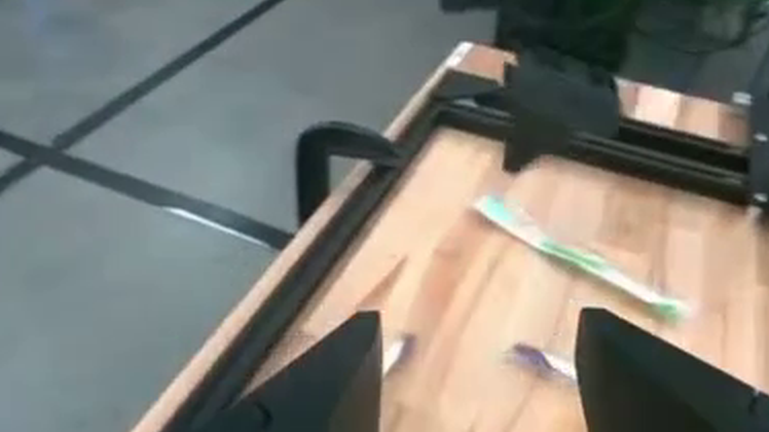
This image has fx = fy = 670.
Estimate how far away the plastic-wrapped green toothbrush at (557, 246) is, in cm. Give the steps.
Physical size ≈ 19.6 cm
Edge pixels: (477, 200), (684, 318)
Apparent size = √((684 − 477)² + (318 − 200)²) = 238 px
Distance from the camera = focal length × physical size ÷ apparent size = 670 × 19.6 ÷ 238 = 55.2 cm
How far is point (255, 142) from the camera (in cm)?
209.4
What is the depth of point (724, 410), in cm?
7.1
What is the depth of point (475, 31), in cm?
279.7
